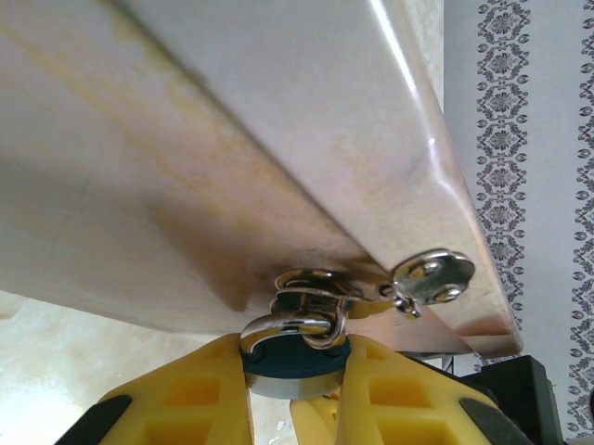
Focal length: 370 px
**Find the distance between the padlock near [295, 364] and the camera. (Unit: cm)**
The depth is 7.8 centimetres.

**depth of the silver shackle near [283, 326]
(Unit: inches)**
Somewhere near 2.8 inches.

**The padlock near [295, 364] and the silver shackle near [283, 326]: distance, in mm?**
Approximately 13 millimetres.

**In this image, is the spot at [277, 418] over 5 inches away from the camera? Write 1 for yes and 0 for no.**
1

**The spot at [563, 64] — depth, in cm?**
It's roughly 52.2 centimetres from the lens.

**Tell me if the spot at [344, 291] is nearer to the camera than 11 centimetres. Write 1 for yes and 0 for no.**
1

